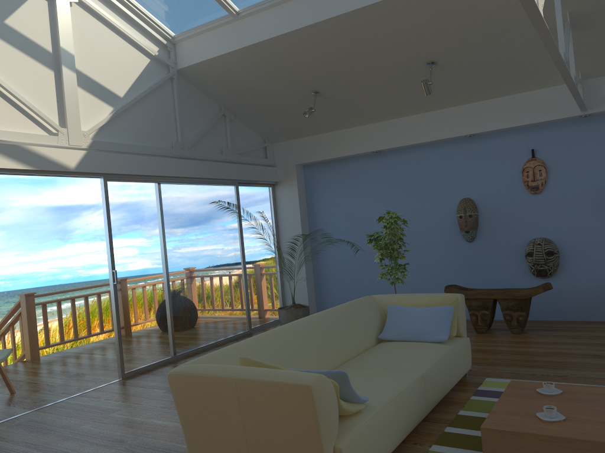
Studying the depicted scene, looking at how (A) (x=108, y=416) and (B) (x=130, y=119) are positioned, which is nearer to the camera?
(A) (x=108, y=416)

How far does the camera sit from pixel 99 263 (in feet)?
37.2

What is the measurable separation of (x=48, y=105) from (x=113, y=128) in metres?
0.69

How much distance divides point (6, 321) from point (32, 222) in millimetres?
4507

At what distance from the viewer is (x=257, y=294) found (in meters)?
7.07

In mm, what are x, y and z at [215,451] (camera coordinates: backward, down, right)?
(-2577, 1109, -429)

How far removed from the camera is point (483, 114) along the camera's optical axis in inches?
235

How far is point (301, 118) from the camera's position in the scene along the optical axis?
22.3 ft

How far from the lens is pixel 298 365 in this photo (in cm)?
321

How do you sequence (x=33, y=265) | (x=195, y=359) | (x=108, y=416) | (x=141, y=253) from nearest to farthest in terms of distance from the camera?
(x=195, y=359), (x=108, y=416), (x=141, y=253), (x=33, y=265)

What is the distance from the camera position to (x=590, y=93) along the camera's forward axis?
5.41m

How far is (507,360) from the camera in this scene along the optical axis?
447 centimetres

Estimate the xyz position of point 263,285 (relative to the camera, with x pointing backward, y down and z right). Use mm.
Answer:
(-7204, 816, -532)

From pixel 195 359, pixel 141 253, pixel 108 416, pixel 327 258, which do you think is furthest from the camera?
pixel 327 258

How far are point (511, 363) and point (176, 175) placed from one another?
3857 millimetres

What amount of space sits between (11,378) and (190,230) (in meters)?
2.42

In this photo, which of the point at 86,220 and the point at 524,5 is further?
the point at 86,220

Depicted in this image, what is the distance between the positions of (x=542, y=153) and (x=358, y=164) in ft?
7.45

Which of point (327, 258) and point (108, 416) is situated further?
point (327, 258)

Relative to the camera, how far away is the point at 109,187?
5132mm

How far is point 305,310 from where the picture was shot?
20.1ft

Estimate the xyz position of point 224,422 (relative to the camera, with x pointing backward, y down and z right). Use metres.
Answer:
(-2.50, 0.94, -0.37)

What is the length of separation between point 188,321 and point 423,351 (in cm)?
310
